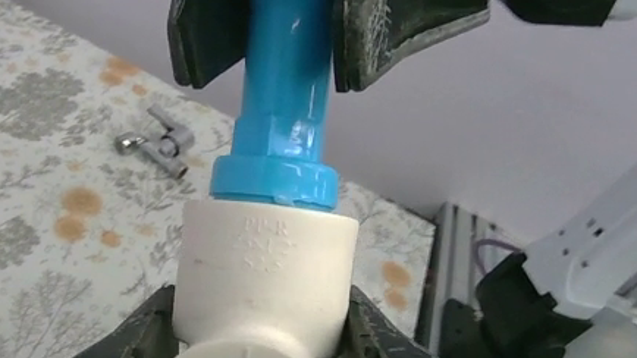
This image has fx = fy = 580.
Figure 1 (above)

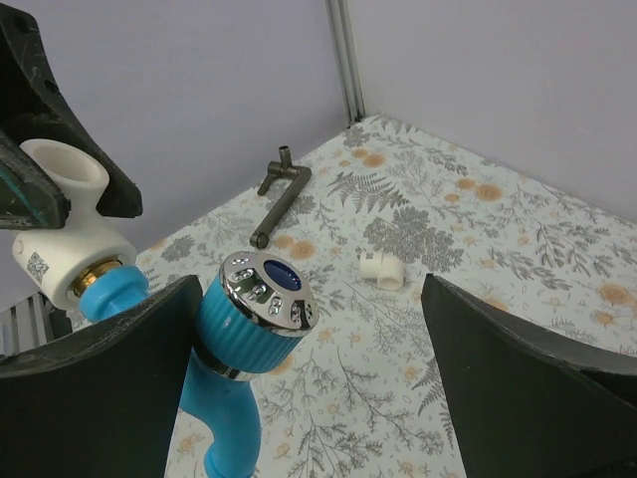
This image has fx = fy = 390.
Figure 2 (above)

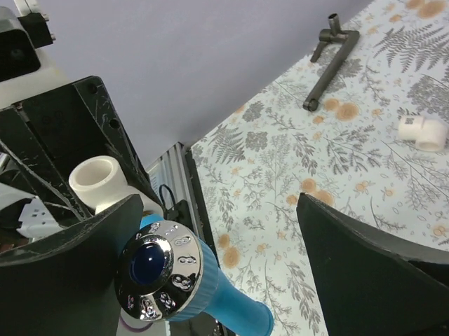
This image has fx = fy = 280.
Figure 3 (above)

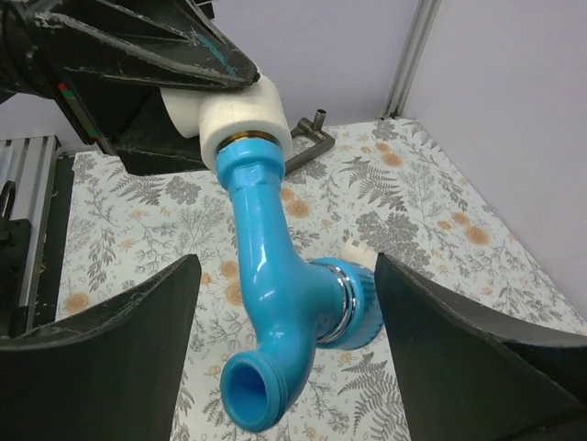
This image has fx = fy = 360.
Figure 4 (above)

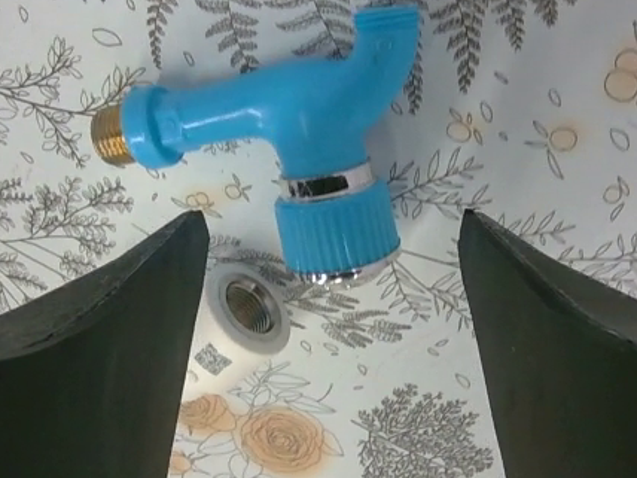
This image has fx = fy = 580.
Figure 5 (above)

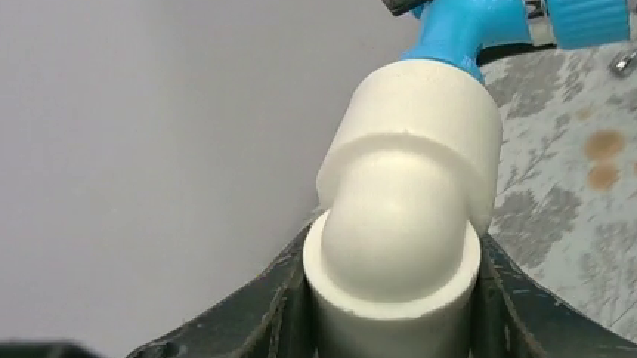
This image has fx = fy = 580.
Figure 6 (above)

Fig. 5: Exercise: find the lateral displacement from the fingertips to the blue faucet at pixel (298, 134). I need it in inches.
Left by 0.4 inches.
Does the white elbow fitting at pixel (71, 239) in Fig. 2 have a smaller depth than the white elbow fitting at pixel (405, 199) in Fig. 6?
No.
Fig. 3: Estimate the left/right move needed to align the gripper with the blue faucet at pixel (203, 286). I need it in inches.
Left by 0.3 inches.
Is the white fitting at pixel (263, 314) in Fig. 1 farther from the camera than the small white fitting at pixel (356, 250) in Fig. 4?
No.
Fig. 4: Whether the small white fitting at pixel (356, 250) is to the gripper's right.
Yes.
